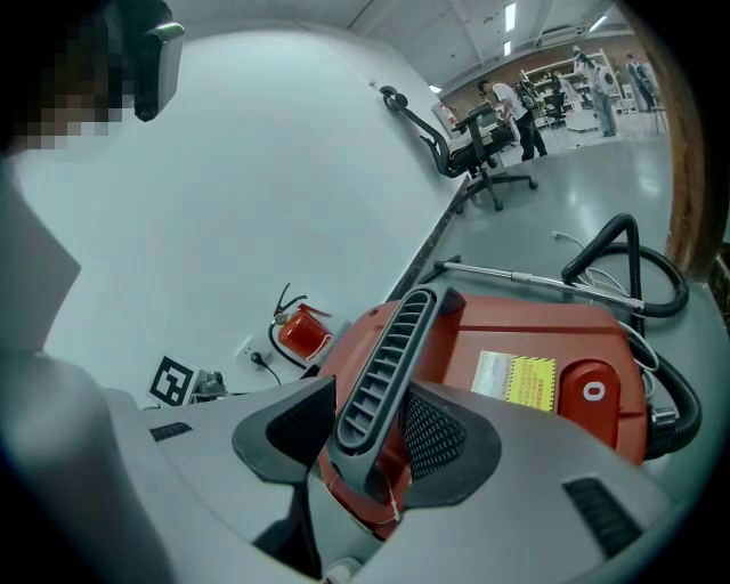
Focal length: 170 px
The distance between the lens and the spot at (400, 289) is 89.8 cm.
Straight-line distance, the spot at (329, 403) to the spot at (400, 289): 83.6 cm.
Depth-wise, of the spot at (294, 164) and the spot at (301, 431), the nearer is the spot at (301, 431).
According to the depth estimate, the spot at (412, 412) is 8.4 cm from the camera.
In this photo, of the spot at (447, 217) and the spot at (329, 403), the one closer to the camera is the spot at (329, 403).
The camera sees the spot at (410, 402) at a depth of 8.7 cm.
